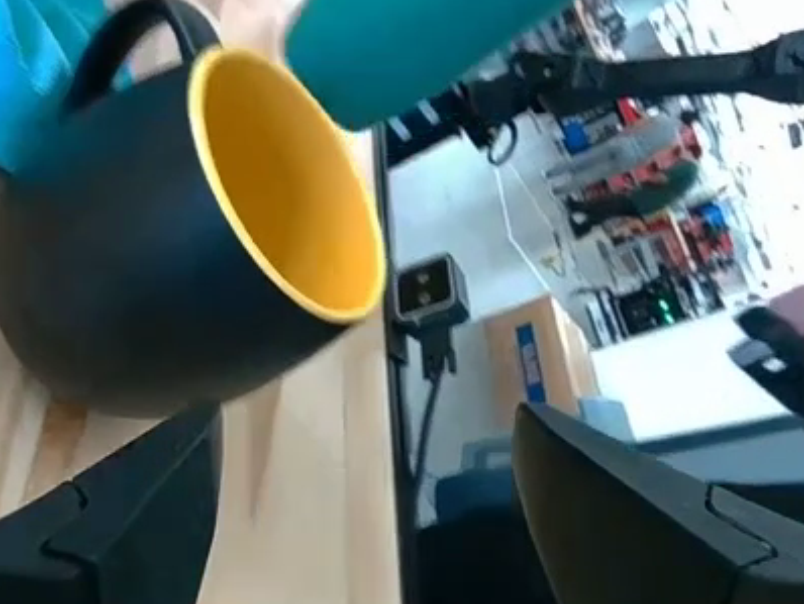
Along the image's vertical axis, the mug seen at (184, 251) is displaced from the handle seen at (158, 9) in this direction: down.
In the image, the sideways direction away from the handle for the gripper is right.
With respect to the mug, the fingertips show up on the right side of the frame.
